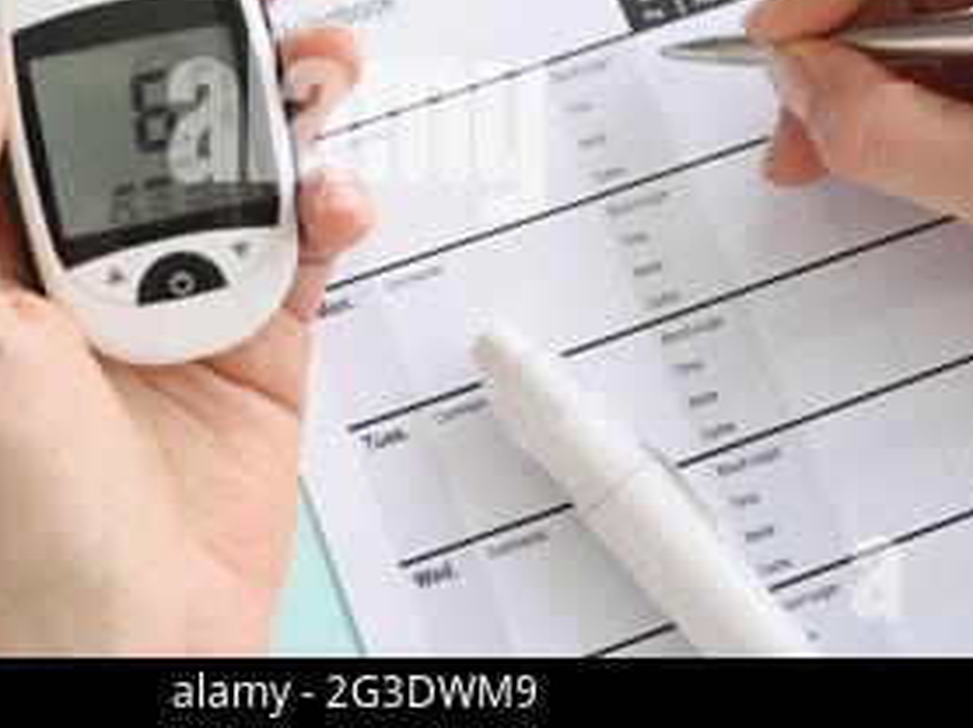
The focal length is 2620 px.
The camera is separated from the glucometer display screen seen at (145,124) by 0.52 metres.
The camera is separated from the white glucometer seen at (145,120) by 0.52 metres.
The camera is separated from the surface at (75,236) by 0.51 metres.
The camera is separated from the surface at (957,449) by 0.54 metres.
The camera is separated from the surface at (166,323) by 0.51 metres.
